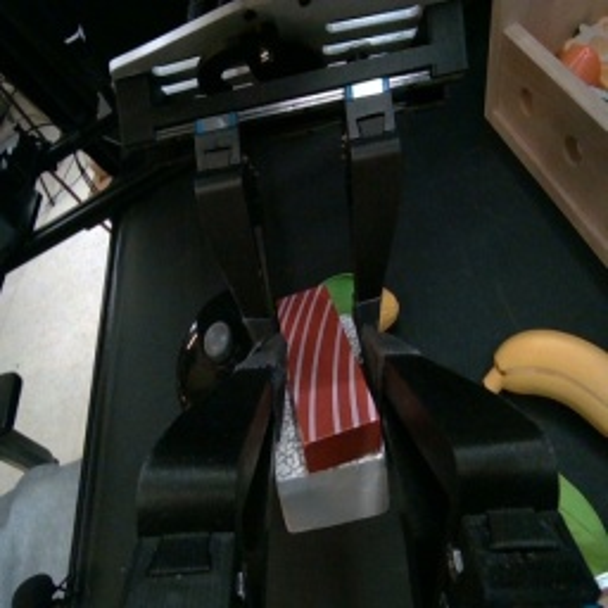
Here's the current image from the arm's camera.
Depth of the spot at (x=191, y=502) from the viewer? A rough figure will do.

Roughly 0.07m from the viewpoint.

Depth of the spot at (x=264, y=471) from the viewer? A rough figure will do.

Roughly 0.11m from the viewpoint.

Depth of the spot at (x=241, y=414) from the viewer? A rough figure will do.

Roughly 0.09m from the viewpoint.

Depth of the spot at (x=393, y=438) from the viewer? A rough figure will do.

Roughly 0.12m from the viewpoint.

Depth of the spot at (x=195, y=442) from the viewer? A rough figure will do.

Roughly 0.08m from the viewpoint.

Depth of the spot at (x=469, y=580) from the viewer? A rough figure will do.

Roughly 0.07m from the viewpoint.

